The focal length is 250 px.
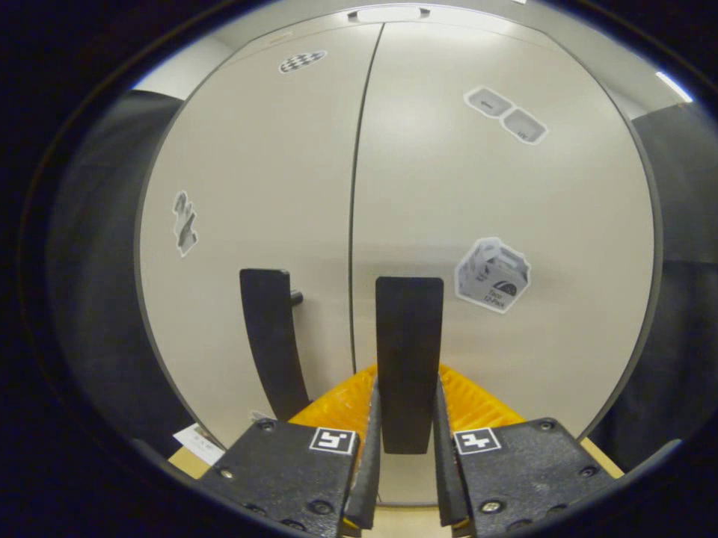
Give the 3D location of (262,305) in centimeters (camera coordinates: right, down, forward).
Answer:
(-4.9, 2.0, 11.3)

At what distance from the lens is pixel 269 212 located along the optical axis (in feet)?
0.490

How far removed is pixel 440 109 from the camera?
12.1 centimetres

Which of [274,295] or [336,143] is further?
[336,143]

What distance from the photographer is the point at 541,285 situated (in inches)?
4.61

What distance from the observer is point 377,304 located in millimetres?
103

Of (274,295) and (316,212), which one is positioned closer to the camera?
(274,295)

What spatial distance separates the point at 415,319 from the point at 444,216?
0.070 m

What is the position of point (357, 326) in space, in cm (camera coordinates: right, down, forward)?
(-0.2, 4.1, 14.6)

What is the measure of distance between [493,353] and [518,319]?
0.099 ft

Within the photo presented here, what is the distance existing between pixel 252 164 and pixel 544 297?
0.227 metres

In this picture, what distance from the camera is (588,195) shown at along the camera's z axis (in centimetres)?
10.1

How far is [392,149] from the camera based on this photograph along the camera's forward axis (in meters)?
0.131

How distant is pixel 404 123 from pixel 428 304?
5.08 inches

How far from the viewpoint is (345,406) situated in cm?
9.2

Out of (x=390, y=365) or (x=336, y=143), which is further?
(x=336, y=143)

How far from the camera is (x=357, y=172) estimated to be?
13.6 cm

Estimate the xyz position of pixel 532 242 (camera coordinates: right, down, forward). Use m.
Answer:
(0.104, -0.019, 0.116)

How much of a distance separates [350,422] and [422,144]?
170 mm

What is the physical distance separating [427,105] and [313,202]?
10.9 centimetres

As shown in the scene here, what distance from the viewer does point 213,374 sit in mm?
179
